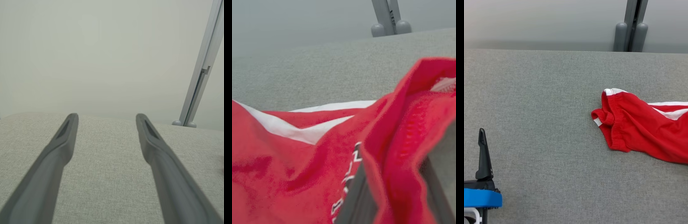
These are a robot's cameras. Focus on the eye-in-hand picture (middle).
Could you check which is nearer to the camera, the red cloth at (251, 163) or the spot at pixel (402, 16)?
The red cloth at (251, 163) is nearer the lens.
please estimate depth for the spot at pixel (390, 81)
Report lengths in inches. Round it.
It's roughly 9 in from the lens.
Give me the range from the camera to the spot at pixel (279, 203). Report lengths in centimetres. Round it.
I'd say 14 cm.
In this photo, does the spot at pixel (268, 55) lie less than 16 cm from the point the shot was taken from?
No
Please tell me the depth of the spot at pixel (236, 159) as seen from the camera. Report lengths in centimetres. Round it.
Looks like 15 cm.
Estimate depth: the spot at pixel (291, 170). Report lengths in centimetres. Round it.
15 cm or so.
